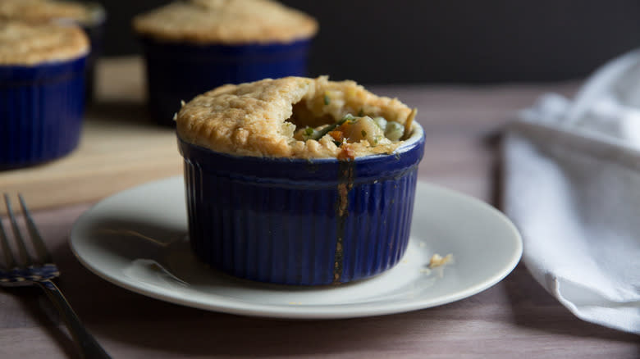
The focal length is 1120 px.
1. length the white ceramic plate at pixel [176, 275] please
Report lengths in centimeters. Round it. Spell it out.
Eighteen centimetres.
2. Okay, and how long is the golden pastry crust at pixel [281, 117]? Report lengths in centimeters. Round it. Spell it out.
Nine centimetres.
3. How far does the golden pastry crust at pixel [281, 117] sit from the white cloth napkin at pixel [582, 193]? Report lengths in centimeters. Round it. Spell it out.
Twenty centimetres.
